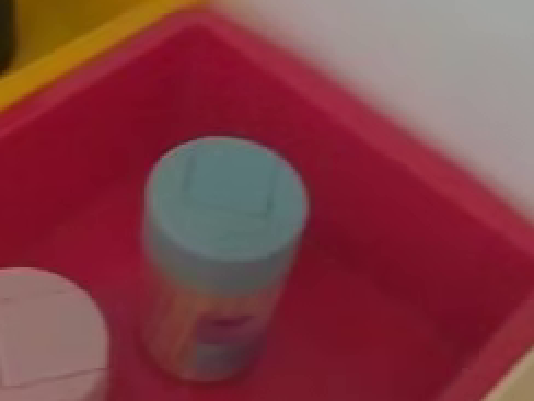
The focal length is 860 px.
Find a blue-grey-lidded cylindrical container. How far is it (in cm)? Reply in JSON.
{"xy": [224, 198], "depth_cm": 26.0}
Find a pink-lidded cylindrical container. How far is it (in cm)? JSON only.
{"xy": [16, 340], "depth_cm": 22.5}
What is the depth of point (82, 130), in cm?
31.5
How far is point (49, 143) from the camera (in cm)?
30.5
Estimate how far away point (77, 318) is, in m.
0.231
